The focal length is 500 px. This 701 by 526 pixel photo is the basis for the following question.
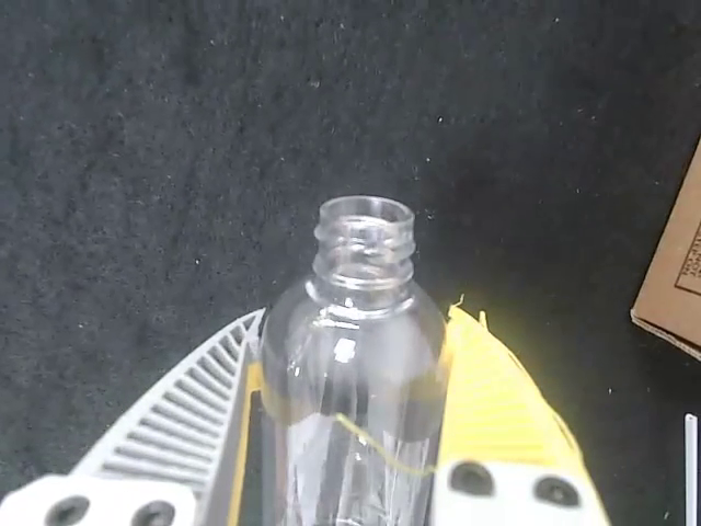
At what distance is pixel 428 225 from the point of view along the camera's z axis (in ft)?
0.55

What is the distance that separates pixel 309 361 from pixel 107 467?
4.4cm

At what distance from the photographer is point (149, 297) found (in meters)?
0.17

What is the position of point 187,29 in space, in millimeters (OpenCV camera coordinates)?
(-46, -71, 156)

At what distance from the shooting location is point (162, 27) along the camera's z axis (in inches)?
6.14

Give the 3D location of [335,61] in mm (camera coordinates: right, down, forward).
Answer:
(0, -61, 157)

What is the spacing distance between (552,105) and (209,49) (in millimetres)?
110

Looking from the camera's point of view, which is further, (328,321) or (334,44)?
(334,44)

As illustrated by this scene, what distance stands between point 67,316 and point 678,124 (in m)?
0.21

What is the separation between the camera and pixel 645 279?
0.546 feet

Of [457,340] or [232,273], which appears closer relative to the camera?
[457,340]

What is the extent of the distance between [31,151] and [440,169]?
13.4cm

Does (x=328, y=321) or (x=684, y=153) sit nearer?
(x=328, y=321)

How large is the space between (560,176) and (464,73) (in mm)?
46

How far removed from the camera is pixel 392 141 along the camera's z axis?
0.530 feet

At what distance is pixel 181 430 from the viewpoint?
89mm

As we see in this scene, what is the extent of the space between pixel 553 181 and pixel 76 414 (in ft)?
0.61

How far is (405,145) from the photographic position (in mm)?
162

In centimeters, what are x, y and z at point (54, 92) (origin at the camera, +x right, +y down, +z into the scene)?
(-9.0, -5.3, 15.9)

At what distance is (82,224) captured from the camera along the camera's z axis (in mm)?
167

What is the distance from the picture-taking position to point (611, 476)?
7.22 inches
